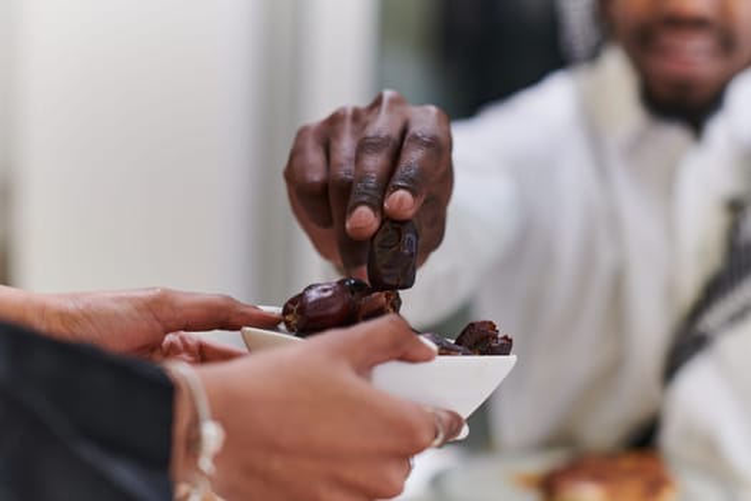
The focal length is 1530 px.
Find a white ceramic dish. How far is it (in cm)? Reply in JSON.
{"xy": [416, 378], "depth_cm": 78.1}
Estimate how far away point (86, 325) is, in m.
0.896
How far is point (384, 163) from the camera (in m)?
0.874
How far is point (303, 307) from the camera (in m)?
0.825
